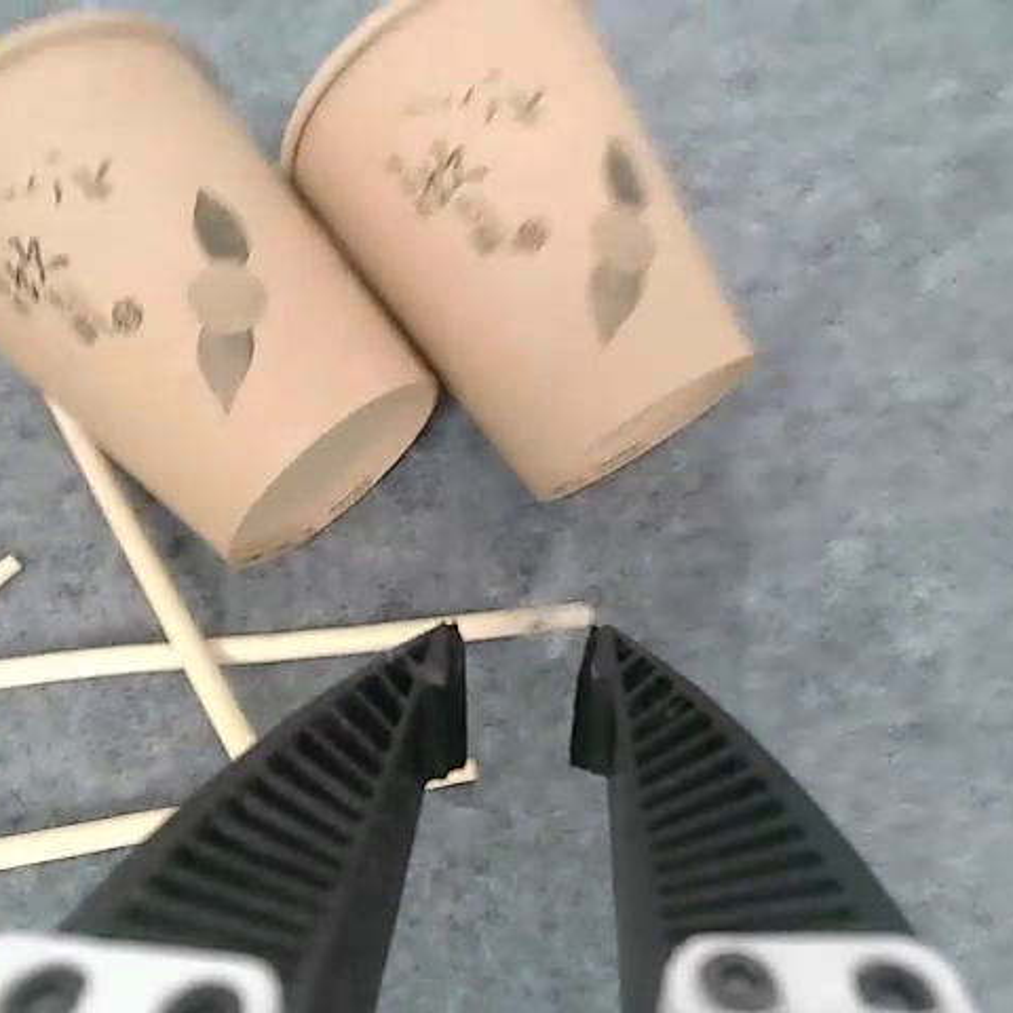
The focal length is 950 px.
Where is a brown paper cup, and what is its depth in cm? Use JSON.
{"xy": [83, 201], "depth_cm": 16.5}
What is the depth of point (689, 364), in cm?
17.5
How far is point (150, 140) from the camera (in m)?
0.17
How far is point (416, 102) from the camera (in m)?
0.18
